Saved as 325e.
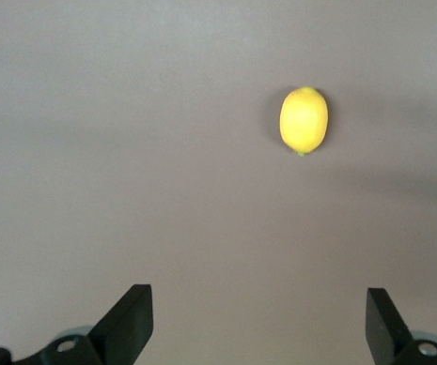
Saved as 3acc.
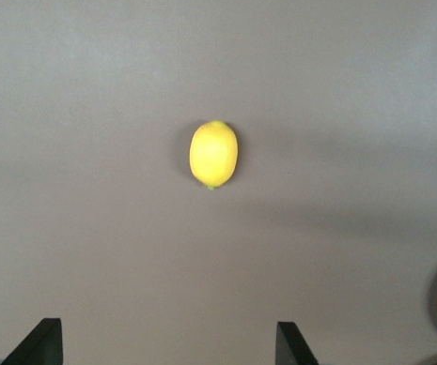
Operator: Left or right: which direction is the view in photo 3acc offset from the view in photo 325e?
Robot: Right.
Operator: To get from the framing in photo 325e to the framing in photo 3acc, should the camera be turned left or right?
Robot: Right.
